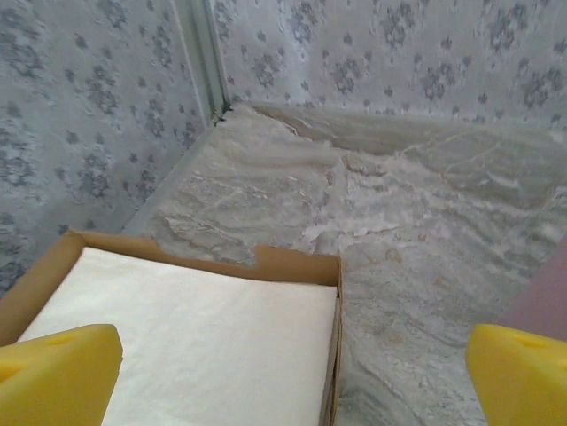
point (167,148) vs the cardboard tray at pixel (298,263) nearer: The cardboard tray at pixel (298,263)
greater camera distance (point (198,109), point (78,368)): Point (198,109)
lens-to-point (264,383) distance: 19.1 cm
